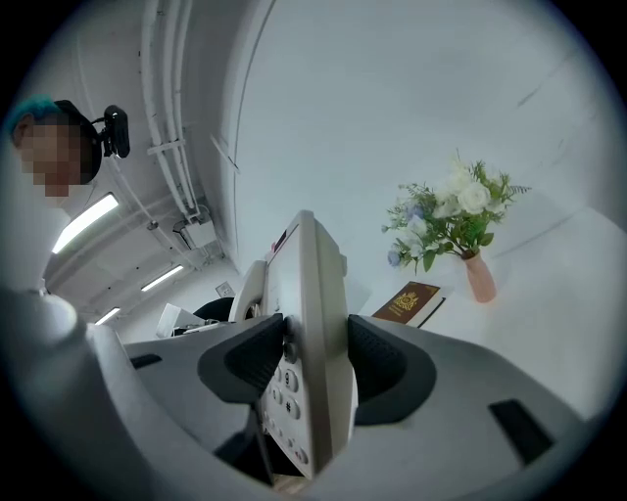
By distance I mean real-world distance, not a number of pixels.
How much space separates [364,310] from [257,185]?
1.092m

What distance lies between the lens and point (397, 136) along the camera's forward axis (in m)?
0.334

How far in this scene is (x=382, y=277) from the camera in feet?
2.049

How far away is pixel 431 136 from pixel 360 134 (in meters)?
0.219

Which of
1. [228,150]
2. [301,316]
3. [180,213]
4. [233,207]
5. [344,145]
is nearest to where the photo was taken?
[301,316]

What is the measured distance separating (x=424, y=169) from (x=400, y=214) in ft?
0.569

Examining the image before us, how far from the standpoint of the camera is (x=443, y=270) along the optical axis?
1.338ft

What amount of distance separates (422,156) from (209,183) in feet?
9.673

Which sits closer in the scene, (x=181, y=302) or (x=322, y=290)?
(x=322, y=290)

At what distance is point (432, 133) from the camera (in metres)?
0.266

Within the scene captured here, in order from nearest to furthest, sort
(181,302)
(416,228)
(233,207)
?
(416,228) < (233,207) < (181,302)

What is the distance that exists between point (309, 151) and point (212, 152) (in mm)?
1705

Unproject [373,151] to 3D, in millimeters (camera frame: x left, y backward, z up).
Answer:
(-194, -406, 299)

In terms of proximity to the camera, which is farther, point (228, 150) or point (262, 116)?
point (228, 150)

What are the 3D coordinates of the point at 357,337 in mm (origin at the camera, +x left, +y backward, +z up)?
(-27, -79, -56)

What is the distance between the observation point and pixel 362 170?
1.531ft

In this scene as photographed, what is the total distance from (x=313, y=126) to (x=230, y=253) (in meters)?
4.435

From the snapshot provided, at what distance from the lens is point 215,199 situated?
2393 mm

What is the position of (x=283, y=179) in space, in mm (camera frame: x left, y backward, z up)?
(165, -795, 374)

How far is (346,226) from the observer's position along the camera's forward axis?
643mm

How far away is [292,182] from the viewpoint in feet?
2.476

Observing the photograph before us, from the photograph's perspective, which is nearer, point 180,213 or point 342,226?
point 342,226

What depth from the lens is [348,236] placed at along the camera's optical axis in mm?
662
